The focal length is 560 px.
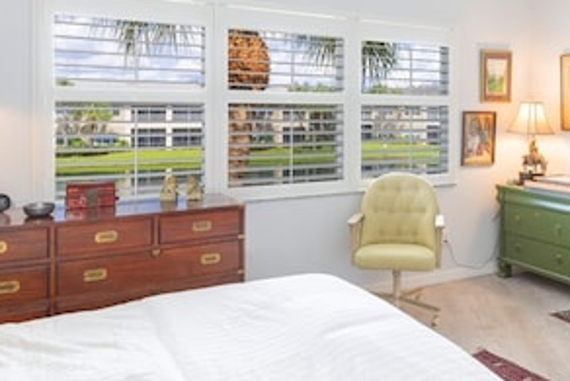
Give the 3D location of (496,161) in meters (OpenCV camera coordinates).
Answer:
(1.84, -0.25, 4.63)

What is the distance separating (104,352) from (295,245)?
2.35 meters

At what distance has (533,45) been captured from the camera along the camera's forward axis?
461 centimetres

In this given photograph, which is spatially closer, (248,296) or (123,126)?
(248,296)

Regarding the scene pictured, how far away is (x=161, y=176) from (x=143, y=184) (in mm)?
111

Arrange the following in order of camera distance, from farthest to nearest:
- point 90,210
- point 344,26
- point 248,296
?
point 344,26, point 90,210, point 248,296

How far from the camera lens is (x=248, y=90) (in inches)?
153

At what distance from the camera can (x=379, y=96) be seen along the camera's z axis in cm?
424

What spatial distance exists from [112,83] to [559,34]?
3498 mm

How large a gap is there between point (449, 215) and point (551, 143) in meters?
1.12

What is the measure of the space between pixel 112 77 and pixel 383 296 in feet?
7.92

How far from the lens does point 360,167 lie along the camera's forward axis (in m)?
4.23

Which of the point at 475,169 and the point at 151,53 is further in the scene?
the point at 475,169

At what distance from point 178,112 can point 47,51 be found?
0.79 m

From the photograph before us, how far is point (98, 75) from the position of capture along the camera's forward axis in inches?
140

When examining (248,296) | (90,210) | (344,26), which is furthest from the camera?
(344,26)

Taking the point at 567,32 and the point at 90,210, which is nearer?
the point at 90,210

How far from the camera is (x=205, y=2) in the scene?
3656 millimetres

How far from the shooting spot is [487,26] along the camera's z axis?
445cm

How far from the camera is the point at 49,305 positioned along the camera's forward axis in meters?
3.10

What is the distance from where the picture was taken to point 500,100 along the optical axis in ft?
14.9

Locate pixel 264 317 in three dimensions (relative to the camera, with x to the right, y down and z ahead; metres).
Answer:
(-0.05, 0.41, 1.99)

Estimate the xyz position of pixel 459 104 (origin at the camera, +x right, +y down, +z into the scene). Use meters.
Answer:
(1.46, -0.71, 4.44)
